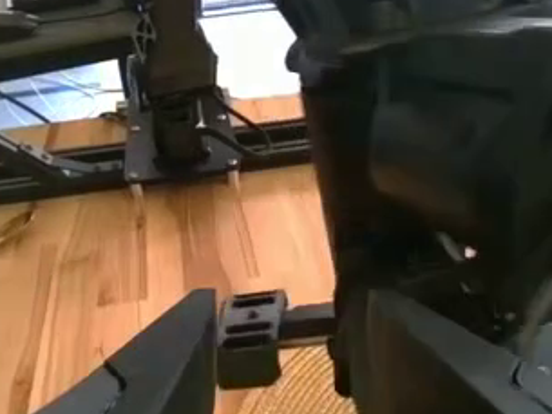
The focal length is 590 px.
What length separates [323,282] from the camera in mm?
506

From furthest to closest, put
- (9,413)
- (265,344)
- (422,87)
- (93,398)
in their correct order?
(9,413)
(265,344)
(422,87)
(93,398)

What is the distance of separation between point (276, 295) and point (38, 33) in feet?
2.42

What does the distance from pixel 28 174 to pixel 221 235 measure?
0.750ft

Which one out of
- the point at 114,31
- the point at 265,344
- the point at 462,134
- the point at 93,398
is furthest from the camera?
the point at 114,31

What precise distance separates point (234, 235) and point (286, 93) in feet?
1.02

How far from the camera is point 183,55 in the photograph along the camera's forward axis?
1.812ft

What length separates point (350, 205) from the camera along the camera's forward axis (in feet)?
0.76

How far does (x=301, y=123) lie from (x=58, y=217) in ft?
0.97

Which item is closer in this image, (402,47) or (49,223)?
(402,47)

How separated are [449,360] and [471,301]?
126mm

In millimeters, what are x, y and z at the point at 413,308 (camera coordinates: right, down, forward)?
(22, 16, 97)

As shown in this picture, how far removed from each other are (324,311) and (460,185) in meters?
0.15

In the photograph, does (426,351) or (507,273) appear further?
(507,273)

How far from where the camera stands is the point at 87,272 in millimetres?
530

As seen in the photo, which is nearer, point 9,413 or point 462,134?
point 462,134

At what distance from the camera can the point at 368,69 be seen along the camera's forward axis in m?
0.20

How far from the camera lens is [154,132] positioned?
0.64m

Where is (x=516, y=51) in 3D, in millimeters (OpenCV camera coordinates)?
(60, -39, 151)

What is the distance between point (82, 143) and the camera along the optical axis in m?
0.72

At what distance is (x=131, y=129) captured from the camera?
69.6cm

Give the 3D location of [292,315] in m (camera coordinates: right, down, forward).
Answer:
(0.008, 0.054, 0.291)

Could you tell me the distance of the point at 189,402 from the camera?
0.253ft
